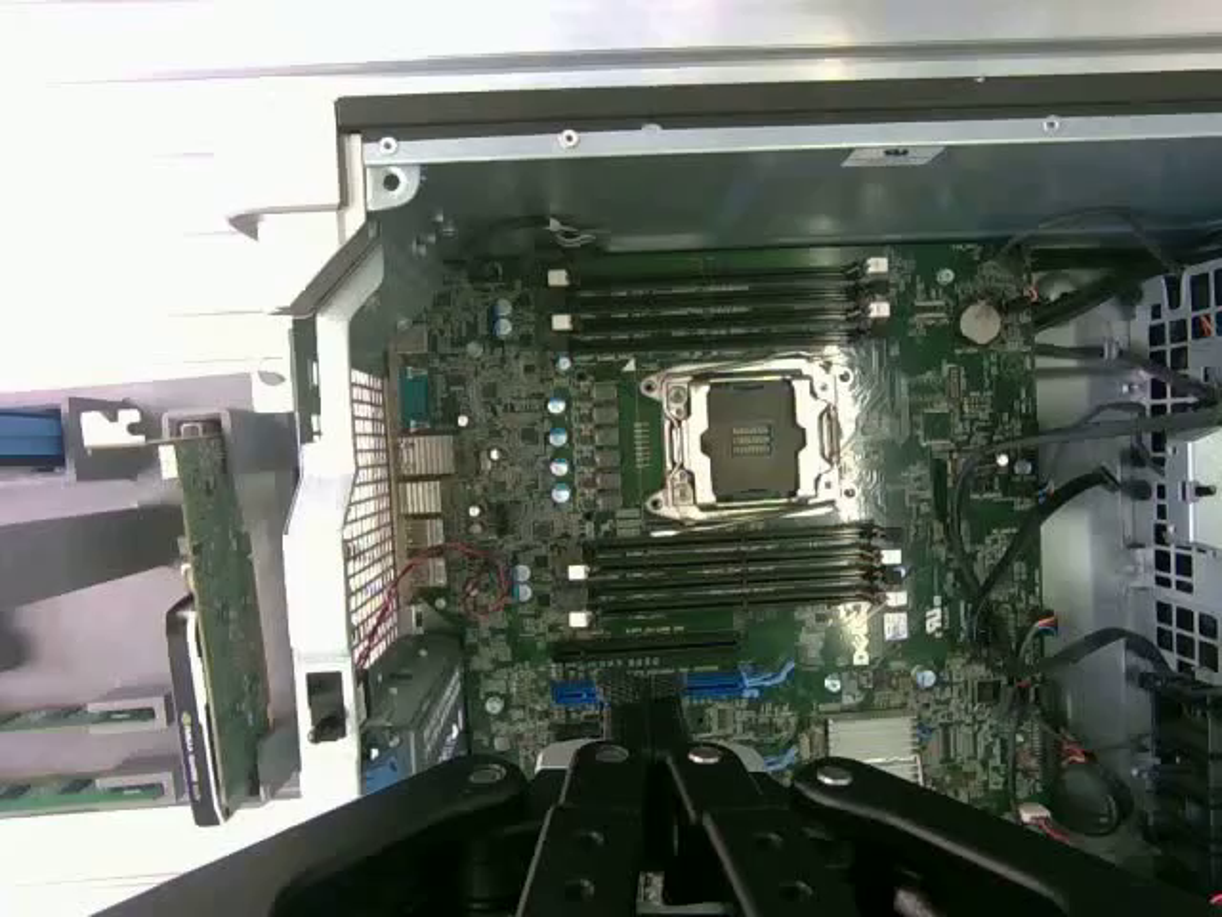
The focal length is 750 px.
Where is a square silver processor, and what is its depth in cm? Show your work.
Pixel: (753, 430)
Edges: (664, 444), (842, 432)
Apparent size = sqrt((842 - 664)^2 + (444 - 432)^2) = 178 px
Actual size ≈ 8.5 cm
Depth = focal length * actual size / apparent size = 750 * 8.5 / 178 = 35.8 cm
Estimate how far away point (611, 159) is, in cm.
21.4
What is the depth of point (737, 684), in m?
0.357
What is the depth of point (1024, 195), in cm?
29.4
